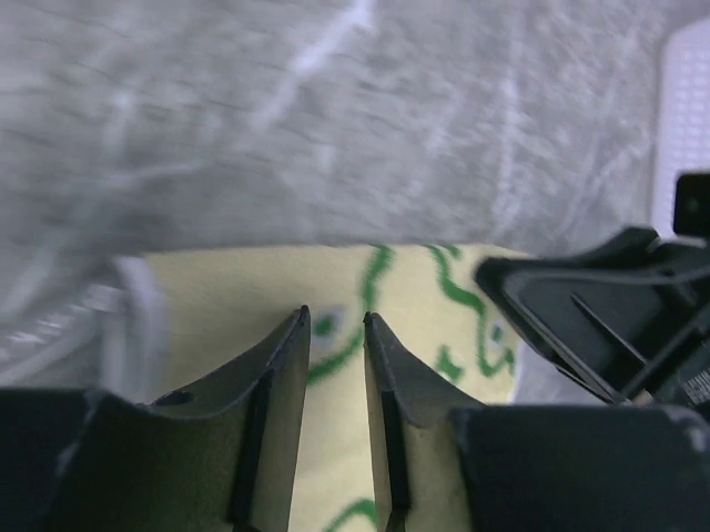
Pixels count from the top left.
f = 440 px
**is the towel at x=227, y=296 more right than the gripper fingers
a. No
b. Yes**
a

